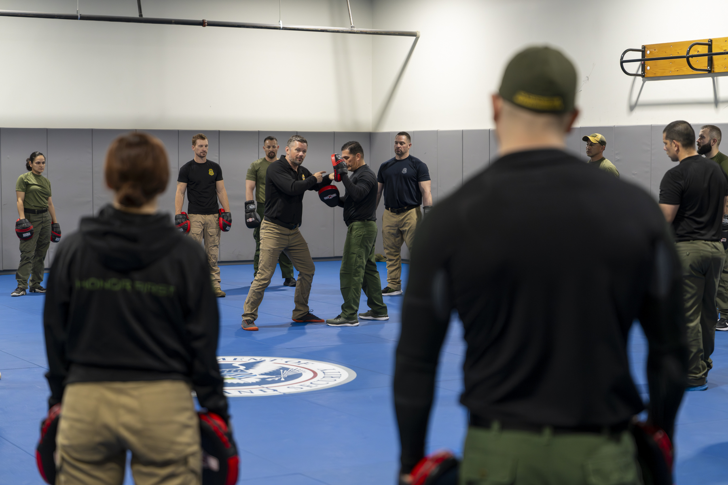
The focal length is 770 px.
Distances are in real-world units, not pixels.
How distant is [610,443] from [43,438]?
1864mm

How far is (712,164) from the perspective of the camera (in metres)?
6.05

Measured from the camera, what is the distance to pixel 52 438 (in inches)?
102

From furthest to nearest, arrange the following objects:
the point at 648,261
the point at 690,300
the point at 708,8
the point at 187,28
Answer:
1. the point at 187,28
2. the point at 708,8
3. the point at 690,300
4. the point at 648,261

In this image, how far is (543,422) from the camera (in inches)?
67.9

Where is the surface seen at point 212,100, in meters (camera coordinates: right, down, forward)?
(-3.07, -2.88, 15.67)

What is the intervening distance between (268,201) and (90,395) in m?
6.60

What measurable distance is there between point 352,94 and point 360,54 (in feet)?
2.97

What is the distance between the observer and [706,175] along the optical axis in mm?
6004

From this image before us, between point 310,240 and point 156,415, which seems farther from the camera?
point 310,240

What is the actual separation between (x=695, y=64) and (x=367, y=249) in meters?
5.59

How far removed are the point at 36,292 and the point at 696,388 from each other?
380 inches

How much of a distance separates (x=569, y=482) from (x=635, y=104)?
1130 cm

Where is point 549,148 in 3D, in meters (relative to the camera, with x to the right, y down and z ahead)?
(0.43, -0.22, 1.80)

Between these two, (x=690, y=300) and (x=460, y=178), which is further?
(x=460, y=178)

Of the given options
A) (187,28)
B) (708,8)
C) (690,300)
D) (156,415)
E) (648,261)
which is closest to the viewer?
(648,261)

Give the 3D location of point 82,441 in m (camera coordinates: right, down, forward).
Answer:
(-0.89, 0.63, 2.43)

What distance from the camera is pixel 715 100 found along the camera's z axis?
35.7 feet

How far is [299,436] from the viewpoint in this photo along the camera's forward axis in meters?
5.03

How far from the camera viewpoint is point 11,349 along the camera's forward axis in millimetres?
7789

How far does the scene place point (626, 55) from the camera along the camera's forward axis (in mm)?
12141

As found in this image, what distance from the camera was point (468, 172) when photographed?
49.6 ft

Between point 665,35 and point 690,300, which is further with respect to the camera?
point 665,35
